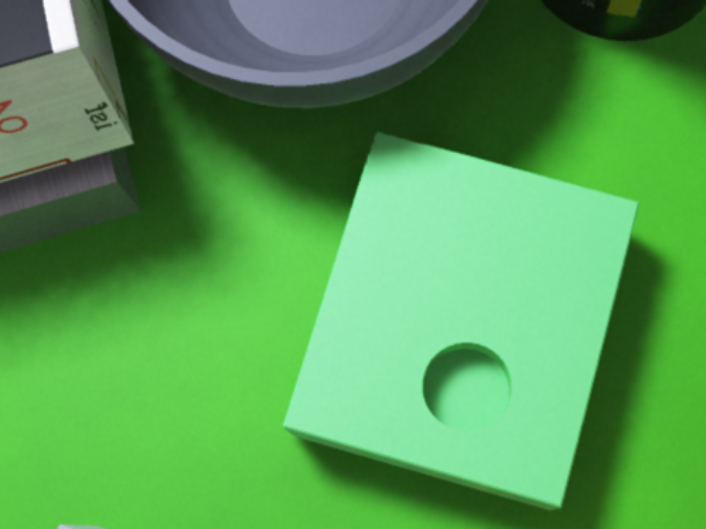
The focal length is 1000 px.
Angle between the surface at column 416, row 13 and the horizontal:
36°
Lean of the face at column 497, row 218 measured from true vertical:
90°
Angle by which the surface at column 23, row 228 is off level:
90°
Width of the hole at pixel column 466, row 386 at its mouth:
2.3 centimeters
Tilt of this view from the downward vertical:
16°
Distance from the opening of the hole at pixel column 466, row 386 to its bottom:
0.9 centimeters
